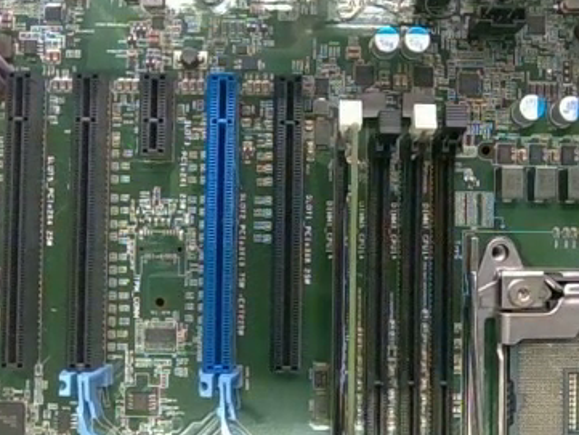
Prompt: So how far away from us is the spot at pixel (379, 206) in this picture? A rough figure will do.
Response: 20 cm

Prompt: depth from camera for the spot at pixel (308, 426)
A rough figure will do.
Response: 20 cm

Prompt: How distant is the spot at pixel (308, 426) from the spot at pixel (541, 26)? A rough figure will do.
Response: 15 cm

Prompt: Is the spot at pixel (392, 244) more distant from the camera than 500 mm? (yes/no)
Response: no

